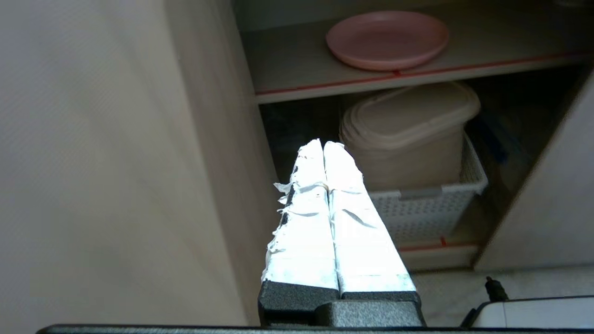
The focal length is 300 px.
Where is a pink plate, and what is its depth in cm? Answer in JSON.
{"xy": [382, 41], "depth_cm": 54.0}
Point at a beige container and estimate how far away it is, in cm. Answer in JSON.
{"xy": [403, 125], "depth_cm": 52.5}
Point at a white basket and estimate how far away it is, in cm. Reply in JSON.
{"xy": [419, 212], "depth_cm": 62.9}
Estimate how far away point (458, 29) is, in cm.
53.4
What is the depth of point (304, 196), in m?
0.10
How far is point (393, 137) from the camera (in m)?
0.51
